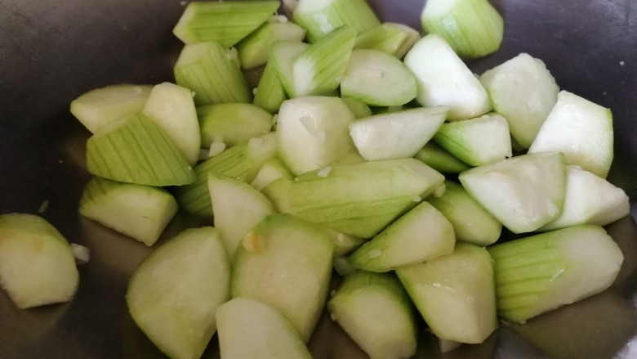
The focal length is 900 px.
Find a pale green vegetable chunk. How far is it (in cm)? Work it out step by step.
Pixel: (359, 195)
Endpoints: (282, 204), (441, 183)
Apparent size = √((441 - 282)² + (204 - 183)²) = 160 px
True size ≈ 5.7 cm
Depth = focal length · true size / apparent size = 900 · 5.7 / 160 = 32.1 cm
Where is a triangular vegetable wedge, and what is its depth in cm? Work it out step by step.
Pixel: (520, 190)
Endpoints: (466, 190), (565, 188)
Apparent size = √((565 - 466)² + (190 - 188)²) = 99 px
True size ≈ 3.6 cm
Depth = focal length · true size / apparent size = 900 · 3.6 / 99 = 32.7 cm
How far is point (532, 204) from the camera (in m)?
0.323
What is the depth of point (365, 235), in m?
0.329
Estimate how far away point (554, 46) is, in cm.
38.2
